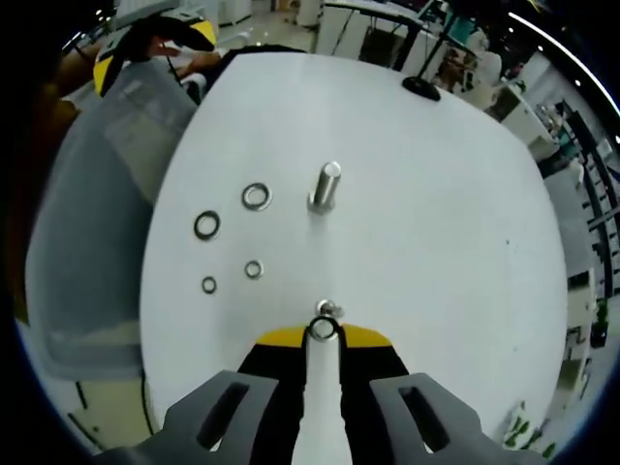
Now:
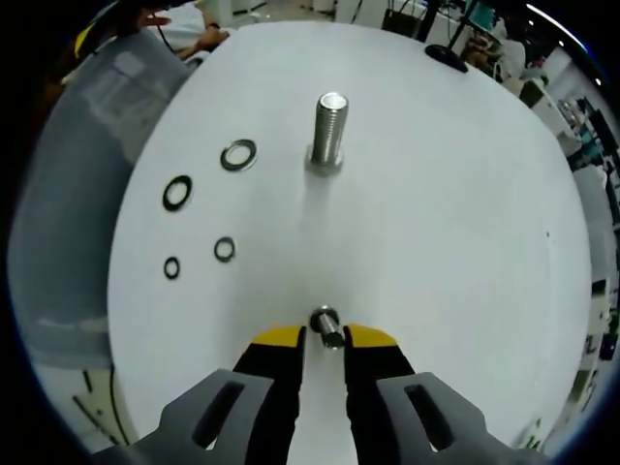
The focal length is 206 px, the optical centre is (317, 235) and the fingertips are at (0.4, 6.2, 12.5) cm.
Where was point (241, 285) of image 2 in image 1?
[266, 297]
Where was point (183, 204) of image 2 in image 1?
[214, 235]
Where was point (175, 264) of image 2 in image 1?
[212, 282]
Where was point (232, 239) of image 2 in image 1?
[259, 262]
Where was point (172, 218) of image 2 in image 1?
[205, 246]
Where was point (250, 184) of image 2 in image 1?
[267, 220]
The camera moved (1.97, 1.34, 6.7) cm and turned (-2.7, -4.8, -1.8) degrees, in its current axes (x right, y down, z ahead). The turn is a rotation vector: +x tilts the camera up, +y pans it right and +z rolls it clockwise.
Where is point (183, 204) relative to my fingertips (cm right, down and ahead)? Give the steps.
In image 1: (214, 235)
Lens distortion: too large to triangulate
Estimated depth ~ 15.2 cm
Right of the camera ~ -11.8 cm
Down from the camera ~ -2.7 cm
From the fingertips = (right, down, depth) - fingertips = (-11.8, -2.7, 15.2) - (0.4, 6.2, 12.5) = (-12.2, -8.9, 2.7) cm
Is that point where the fingertips would close? no
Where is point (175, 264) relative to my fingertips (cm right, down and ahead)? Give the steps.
In image 1: (212, 282)
Lens distortion: too large to triangulate
Estimated depth ~ 13.9 cm
Right of the camera ~ -11.7 cm
Down from the camera ~ 2.4 cm
From the fingertips = (right, down, depth) - fingertips = (-11.7, 2.4, 13.9) - (0.4, 6.2, 12.5) = (-12.1, -3.8, 1.4) cm
Is that point where the fingertips would close? no
